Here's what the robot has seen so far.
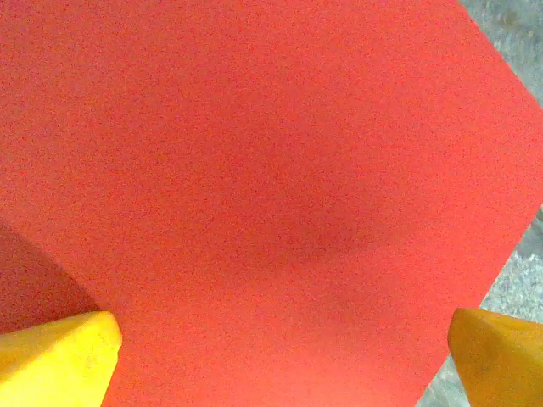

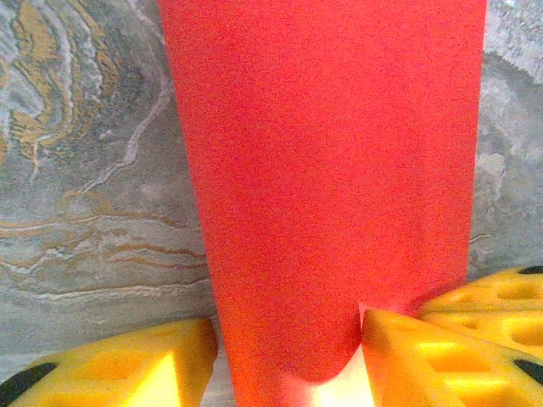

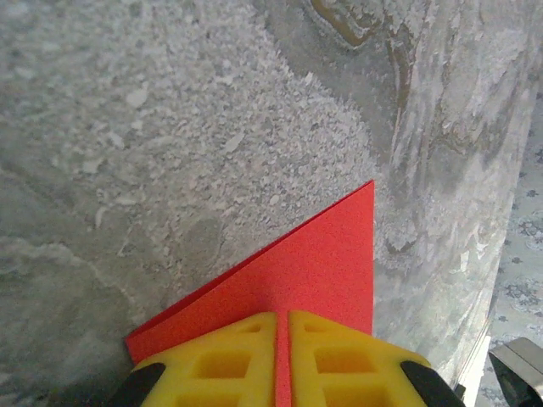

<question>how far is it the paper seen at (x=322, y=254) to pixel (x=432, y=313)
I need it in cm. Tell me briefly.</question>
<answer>Roughly 17.7 centimeters in a straight line.</answer>
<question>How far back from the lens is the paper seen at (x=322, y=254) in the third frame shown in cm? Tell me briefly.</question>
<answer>10.9 centimeters, roughly.</answer>
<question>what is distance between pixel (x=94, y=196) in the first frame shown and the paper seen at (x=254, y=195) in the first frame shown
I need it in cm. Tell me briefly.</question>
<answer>approx 4.4 centimeters</answer>
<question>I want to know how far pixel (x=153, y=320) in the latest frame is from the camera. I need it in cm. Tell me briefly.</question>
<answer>Pixel (x=153, y=320) in the latest frame sits about 6.8 centimeters away.</answer>
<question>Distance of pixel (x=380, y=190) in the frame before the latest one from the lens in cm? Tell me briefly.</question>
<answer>Depth: 9.0 centimeters.</answer>
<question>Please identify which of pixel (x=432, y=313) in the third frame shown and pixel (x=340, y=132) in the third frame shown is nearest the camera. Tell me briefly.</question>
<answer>Looks like pixel (x=340, y=132) in the third frame shown.</answer>
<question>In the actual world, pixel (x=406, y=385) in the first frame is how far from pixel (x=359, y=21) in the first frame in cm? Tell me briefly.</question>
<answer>Just about 13.6 centimeters.</answer>
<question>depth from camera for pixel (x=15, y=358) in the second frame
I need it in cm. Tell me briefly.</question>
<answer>Roughly 7.6 centimeters.</answer>
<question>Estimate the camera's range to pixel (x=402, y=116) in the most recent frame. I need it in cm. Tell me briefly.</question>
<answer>It's roughly 13.4 centimeters from the lens.</answer>
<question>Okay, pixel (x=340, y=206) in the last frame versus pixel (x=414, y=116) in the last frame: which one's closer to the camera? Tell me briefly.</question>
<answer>Pixel (x=340, y=206) in the last frame is closer to the camera.</answer>
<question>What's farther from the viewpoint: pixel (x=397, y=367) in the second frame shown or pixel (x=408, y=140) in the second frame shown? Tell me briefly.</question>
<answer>Pixel (x=408, y=140) in the second frame shown lies farther out.</answer>
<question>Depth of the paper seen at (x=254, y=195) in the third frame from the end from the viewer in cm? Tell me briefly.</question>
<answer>10.2 centimeters, roughly.</answer>
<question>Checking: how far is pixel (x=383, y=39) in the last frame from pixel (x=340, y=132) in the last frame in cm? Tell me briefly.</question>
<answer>Straight line: 3.7 centimeters.</answer>
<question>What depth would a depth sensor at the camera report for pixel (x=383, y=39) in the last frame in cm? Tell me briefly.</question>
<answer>Estimated at 11.1 centimeters.</answer>
